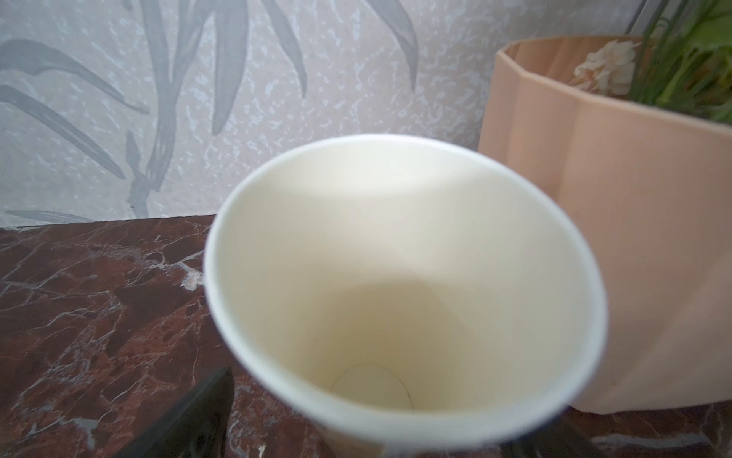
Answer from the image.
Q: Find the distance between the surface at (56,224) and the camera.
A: 32.7cm
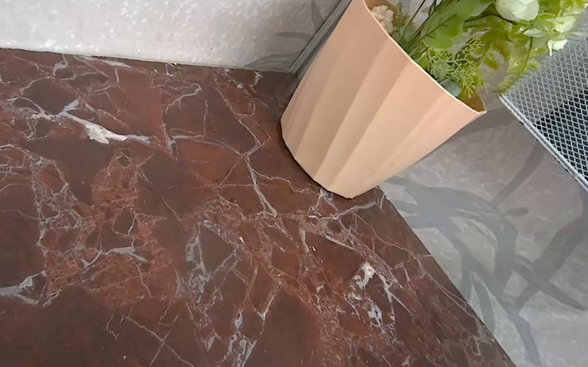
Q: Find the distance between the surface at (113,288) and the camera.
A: 28.1cm
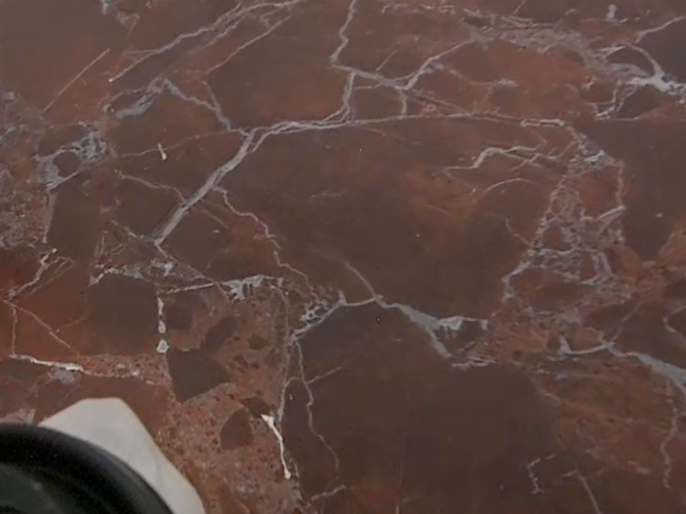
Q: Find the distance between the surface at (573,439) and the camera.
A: 29.0cm
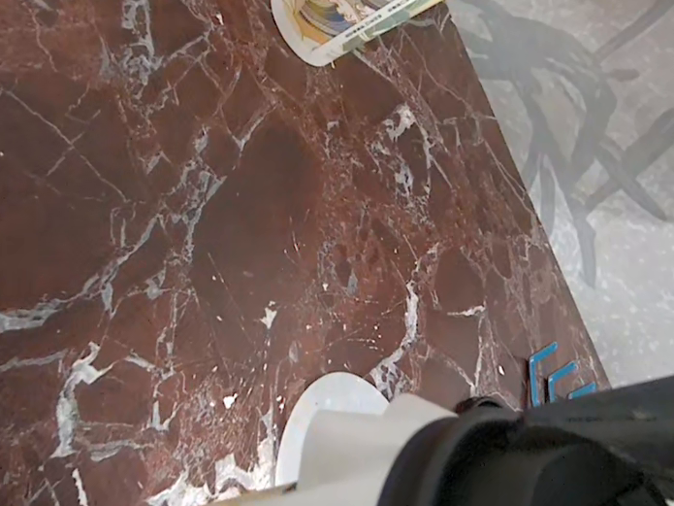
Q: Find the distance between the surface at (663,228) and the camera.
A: 68.5cm
